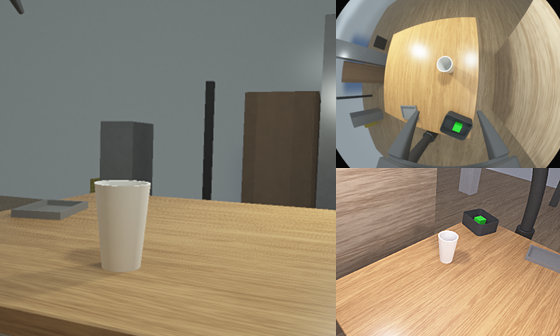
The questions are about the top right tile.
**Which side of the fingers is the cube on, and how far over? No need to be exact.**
Estimate: 2 in to the right.

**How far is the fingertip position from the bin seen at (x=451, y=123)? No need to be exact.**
The fingertips are 14 in from the bin seen at (x=451, y=123).

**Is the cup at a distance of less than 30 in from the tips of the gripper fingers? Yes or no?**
Yes

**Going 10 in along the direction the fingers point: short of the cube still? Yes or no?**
No

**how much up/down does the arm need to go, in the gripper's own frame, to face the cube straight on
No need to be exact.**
Shift 11 in down to line up.

